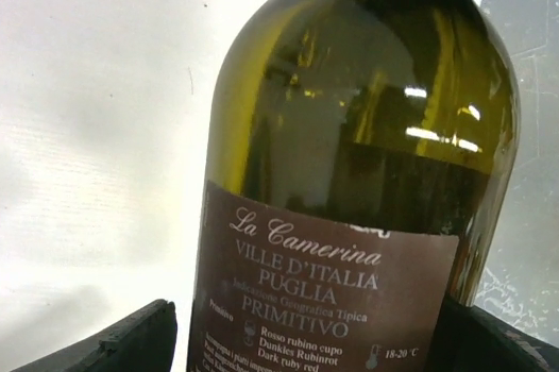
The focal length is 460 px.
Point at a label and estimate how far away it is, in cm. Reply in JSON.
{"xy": [321, 289], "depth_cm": 9.1}
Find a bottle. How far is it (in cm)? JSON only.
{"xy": [361, 148], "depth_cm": 8.5}
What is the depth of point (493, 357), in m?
0.105
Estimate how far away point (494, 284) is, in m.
0.449
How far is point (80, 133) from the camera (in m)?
0.259
